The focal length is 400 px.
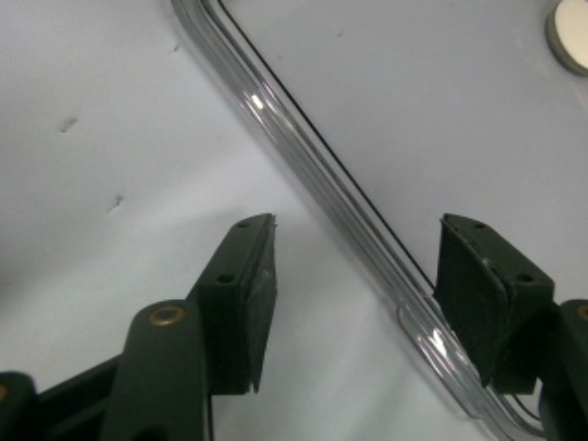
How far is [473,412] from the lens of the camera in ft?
0.383

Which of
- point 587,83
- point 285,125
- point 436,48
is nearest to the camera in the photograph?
point 285,125

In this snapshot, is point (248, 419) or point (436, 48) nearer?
point (248, 419)

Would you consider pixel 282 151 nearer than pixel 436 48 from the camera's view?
Yes

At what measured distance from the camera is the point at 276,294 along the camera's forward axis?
10.6cm

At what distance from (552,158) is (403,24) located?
0.079 metres

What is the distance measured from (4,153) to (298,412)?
9.4 centimetres

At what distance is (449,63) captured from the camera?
5.65 inches

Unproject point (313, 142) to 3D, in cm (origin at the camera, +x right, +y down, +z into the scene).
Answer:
(0.6, -2.3, 11.9)

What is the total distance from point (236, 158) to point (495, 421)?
0.111 meters

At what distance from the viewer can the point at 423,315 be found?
0.391ft

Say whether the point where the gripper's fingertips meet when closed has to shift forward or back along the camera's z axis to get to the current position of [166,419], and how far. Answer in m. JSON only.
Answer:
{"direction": "back", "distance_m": 0.065}

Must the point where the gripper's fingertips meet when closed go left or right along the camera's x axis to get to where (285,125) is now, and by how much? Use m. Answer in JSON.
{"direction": "left", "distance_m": 0.020}

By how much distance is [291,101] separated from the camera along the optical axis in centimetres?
12.0

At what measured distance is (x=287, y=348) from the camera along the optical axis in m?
0.106

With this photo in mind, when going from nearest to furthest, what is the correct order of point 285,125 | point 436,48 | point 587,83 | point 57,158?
point 57,158, point 285,125, point 436,48, point 587,83

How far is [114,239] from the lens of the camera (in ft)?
0.322

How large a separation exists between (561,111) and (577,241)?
5.5 cm

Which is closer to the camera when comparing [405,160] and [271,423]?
[271,423]

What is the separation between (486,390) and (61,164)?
13.4 cm

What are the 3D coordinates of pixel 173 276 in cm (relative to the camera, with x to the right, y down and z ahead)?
(-3.0, 1.4, 10.1)

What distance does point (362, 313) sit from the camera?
114 mm

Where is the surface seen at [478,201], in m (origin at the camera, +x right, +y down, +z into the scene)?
(0.065, -0.007, 0.136)

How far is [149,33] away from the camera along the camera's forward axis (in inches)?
4.33

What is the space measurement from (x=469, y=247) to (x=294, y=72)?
75 millimetres

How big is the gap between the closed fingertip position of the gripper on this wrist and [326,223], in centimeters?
1.1

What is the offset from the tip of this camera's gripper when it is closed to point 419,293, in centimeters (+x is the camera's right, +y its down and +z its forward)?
(2.1, 1.6, 0.9)
